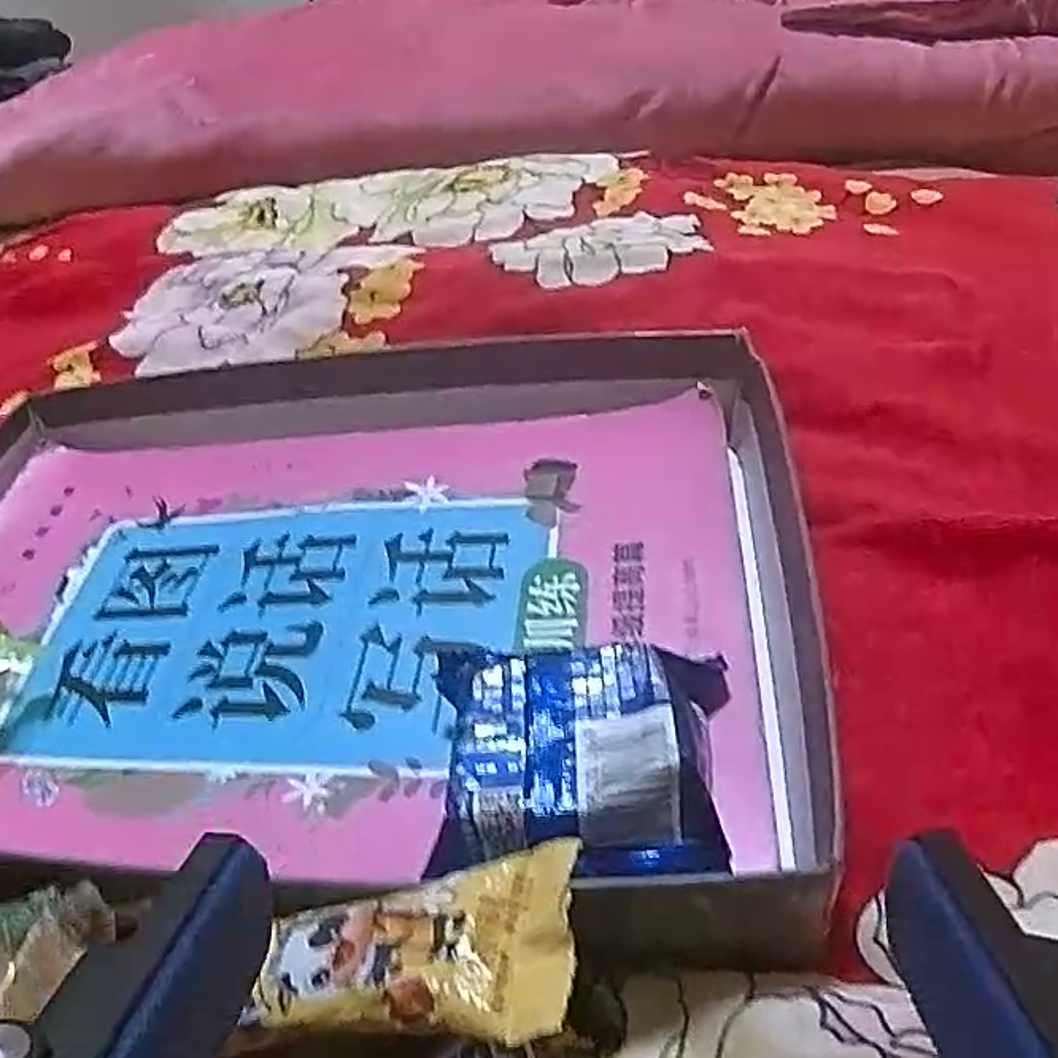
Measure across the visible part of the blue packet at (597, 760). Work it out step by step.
Physical size: about 5.4 cm
Opposite edges: (451, 760), (706, 760)
Apparent size = 706 - 451 = 255 px
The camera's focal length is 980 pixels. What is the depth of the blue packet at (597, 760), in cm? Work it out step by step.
Depth = focal length * physical size / apparent size = 980 * 5.4 / 255 = 20.8 cm
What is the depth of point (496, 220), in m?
0.52
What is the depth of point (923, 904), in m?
0.10
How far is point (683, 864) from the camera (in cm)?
19.1
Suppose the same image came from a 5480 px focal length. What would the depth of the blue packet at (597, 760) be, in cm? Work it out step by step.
Depth = focal length * physical size / apparent size = 5480 * 5.4 / 255 = 116.0 cm
